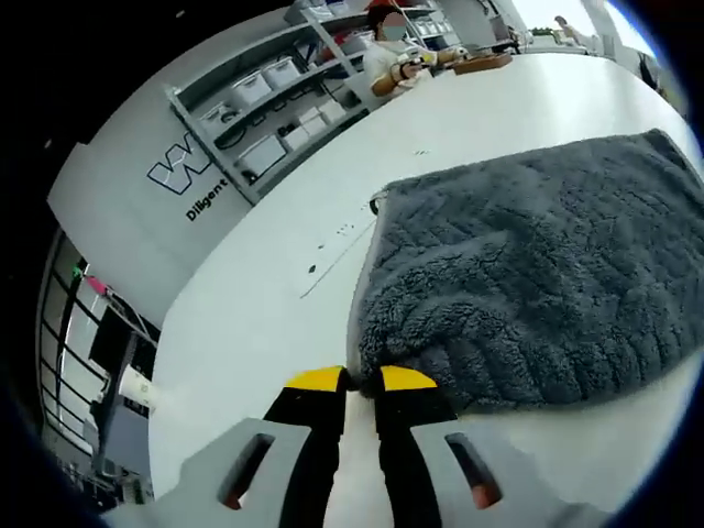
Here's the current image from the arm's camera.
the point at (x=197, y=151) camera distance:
1704 mm
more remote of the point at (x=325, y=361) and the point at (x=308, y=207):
The point at (x=308, y=207)
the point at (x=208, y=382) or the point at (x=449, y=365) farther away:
The point at (x=208, y=382)
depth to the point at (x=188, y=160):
1677 mm
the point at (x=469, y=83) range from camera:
544 mm
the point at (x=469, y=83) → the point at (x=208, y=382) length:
1009 mm
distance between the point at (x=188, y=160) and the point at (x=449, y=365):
2542 mm
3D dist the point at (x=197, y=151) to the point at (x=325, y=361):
2478 mm
